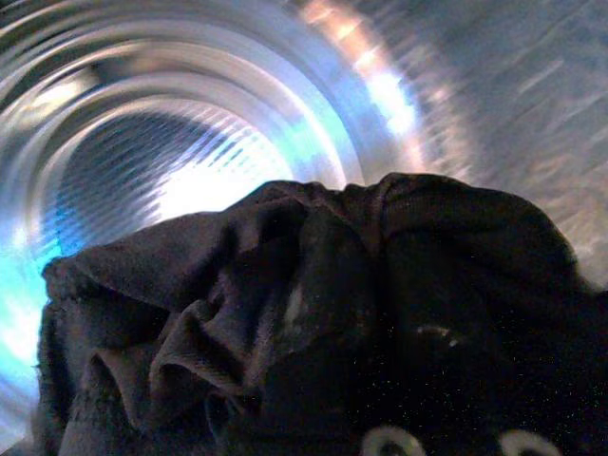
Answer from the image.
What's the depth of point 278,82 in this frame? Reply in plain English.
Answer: Around 44.3 cm.
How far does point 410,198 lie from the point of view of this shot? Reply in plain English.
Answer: Somewhere near 8.5 cm.
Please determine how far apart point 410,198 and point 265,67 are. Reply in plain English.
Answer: It's about 40.0 cm.
